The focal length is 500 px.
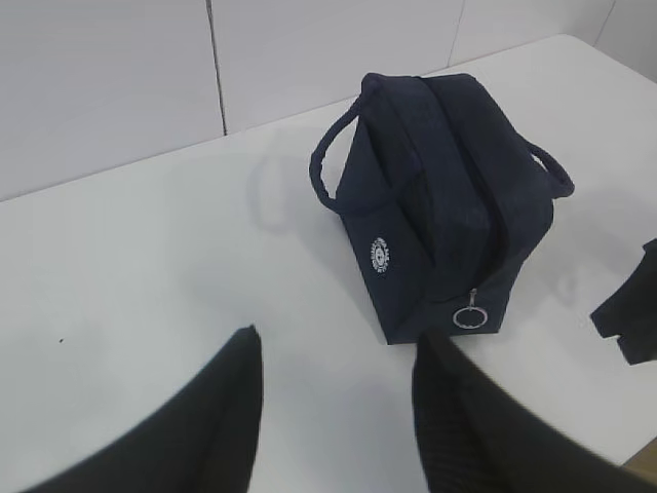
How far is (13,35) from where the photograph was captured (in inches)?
18.90

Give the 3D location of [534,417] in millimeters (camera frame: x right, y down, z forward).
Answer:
(32, 29, 79)

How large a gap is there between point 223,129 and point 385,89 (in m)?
0.32

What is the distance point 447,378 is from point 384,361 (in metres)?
0.41

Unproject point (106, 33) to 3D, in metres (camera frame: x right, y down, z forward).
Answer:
(-0.229, -0.202, 0.525)

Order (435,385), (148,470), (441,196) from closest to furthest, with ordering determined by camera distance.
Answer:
(148,470)
(435,385)
(441,196)

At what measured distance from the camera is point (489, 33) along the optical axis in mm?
852

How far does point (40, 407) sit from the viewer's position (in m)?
0.44

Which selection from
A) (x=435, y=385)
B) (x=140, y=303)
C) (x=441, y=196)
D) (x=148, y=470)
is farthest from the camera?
(x=140, y=303)

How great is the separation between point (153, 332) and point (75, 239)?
0.518 ft

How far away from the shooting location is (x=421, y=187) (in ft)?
1.31

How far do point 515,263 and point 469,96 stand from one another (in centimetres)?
15.5

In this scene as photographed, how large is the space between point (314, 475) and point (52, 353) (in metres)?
0.27

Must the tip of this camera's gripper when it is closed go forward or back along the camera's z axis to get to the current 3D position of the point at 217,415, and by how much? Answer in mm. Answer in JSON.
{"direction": "back", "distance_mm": 39}

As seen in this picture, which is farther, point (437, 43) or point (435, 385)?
point (437, 43)

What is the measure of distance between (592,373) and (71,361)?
49.4 cm

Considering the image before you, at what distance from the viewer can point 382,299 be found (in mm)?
500

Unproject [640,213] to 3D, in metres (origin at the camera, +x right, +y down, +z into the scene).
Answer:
(0.395, -0.021, 0.648)

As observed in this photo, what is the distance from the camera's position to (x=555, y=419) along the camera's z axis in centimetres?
46.1

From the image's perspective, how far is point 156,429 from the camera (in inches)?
3.02

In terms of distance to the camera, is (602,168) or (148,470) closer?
(148,470)

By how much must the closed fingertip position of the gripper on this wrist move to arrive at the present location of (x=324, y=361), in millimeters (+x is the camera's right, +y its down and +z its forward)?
(-6, 91, 365)

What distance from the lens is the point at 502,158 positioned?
0.40m

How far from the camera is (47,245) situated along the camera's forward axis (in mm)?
557

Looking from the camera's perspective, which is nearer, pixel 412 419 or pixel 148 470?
pixel 148 470

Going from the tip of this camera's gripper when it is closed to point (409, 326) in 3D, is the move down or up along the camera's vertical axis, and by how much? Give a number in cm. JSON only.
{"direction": "down", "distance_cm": 5.3}

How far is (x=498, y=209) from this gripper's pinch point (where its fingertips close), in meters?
0.29
